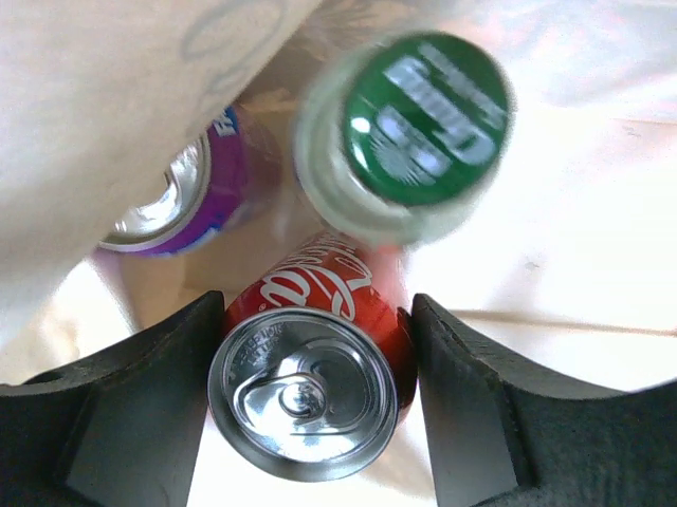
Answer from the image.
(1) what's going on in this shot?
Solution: A gripper with two dark fingers is around a red Coca-Cola can, with a purple can and a green-capped bottle nearby.
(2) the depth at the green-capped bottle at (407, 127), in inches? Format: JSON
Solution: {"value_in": 2.3}
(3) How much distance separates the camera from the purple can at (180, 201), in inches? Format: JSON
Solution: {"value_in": 4.8}
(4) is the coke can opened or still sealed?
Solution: still sealed
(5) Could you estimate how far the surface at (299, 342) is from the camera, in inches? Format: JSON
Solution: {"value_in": 4.5}
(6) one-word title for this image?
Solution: Drinks
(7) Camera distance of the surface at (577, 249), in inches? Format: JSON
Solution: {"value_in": 8.9}
